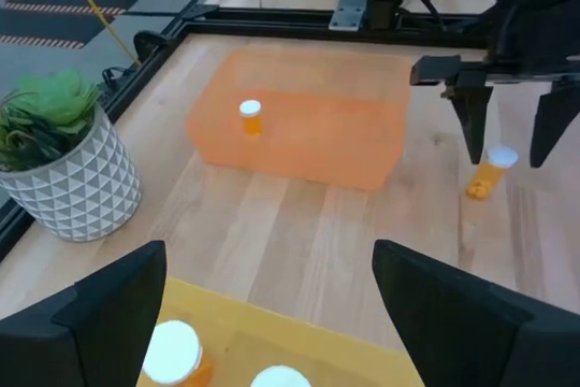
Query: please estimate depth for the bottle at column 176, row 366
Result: It's 0.250 m away.
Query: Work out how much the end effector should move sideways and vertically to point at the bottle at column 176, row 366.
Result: It needs 0.056 m left and 0.145 m down.
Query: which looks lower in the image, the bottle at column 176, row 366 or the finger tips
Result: The bottle at column 176, row 366 is lower in the image.
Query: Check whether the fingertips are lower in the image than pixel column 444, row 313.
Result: No.
